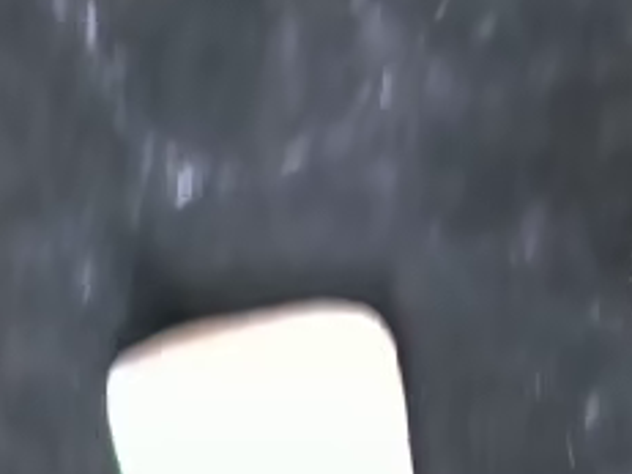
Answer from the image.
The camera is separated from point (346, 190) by 18 cm.
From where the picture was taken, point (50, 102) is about 17 cm away.
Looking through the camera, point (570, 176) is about 19 cm away.
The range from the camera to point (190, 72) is 17 cm.
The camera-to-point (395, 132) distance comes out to 18 cm.
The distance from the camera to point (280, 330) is 18 cm.
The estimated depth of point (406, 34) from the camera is 18 cm.
